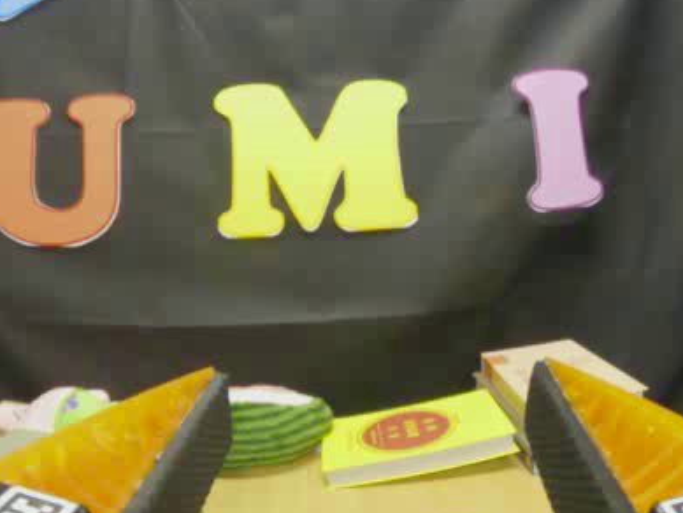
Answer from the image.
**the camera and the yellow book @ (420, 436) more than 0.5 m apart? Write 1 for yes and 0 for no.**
1

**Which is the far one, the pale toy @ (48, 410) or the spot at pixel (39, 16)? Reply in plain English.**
Comparing the spot at pixel (39, 16) and the pale toy @ (48, 410), the more distant object is the spot at pixel (39, 16).

